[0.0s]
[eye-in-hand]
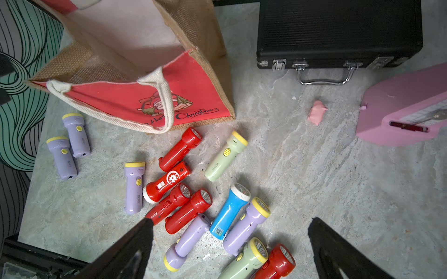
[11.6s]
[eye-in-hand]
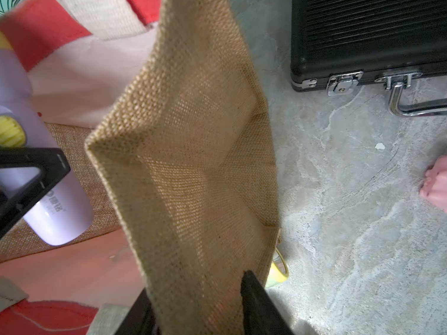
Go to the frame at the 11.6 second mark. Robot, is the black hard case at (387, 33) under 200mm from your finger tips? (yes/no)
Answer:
no
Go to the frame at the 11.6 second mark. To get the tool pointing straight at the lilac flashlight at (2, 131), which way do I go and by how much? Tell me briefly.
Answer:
113mm left and 55mm up, then it's aligned.
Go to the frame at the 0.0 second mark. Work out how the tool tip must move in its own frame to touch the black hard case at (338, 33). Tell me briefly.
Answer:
The move is 223mm right, 123mm up and 312mm forward.
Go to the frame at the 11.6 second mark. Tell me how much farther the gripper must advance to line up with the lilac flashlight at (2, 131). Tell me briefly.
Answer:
Looks like 47mm.
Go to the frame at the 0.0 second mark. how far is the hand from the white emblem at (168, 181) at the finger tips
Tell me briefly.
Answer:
Approximately 321mm.
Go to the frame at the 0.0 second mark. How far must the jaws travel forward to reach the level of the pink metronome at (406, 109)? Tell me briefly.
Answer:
174mm ahead.
